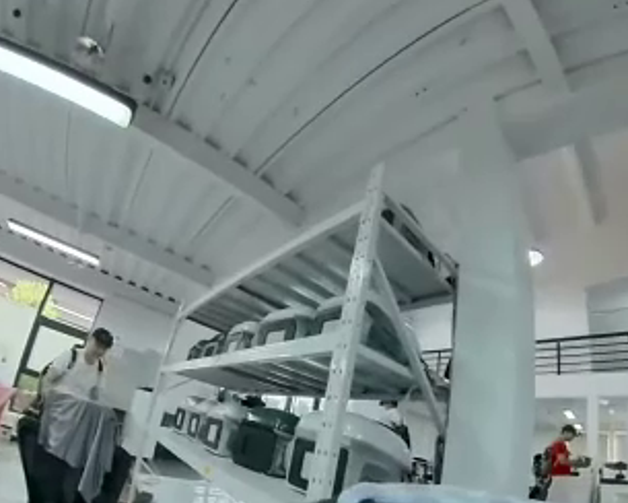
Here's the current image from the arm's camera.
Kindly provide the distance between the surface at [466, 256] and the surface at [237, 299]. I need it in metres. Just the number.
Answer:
1.2
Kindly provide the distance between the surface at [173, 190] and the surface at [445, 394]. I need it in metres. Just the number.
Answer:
2.7
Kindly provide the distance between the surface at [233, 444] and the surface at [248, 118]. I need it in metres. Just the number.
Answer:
1.8
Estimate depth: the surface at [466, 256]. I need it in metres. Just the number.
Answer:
1.1
